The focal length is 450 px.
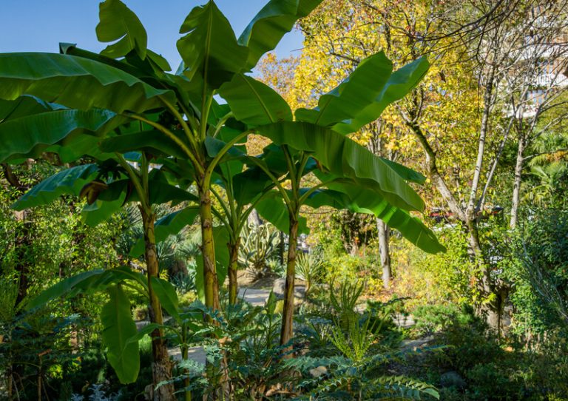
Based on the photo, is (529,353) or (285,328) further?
(529,353)

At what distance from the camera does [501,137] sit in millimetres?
9539

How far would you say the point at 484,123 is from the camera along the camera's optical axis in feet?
28.0

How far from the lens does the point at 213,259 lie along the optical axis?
371 cm

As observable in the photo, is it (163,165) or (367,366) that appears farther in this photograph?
(163,165)

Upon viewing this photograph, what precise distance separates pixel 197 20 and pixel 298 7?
2.75ft

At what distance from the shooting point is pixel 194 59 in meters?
3.36

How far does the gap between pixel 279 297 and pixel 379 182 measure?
11.9 metres

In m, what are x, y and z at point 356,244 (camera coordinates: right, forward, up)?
(2.62, 16.08, -1.58)

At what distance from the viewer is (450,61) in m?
9.38

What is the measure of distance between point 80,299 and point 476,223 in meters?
7.28

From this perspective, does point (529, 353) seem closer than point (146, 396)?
No

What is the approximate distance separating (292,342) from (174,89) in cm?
229

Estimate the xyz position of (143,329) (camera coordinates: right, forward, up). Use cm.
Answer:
(-112, 358, -103)

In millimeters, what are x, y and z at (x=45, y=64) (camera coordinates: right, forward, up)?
(-1382, 2590, 787)

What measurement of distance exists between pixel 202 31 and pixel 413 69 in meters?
1.69

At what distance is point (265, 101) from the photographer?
150 inches

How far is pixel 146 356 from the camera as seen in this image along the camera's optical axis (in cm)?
704

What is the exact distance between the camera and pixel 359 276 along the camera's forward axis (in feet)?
44.8

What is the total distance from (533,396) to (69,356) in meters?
5.18

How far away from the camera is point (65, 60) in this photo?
8.86 feet

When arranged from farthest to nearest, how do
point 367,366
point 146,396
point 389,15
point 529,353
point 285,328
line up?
point 389,15, point 529,353, point 146,396, point 285,328, point 367,366

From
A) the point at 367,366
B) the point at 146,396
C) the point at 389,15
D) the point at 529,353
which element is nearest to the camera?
the point at 367,366
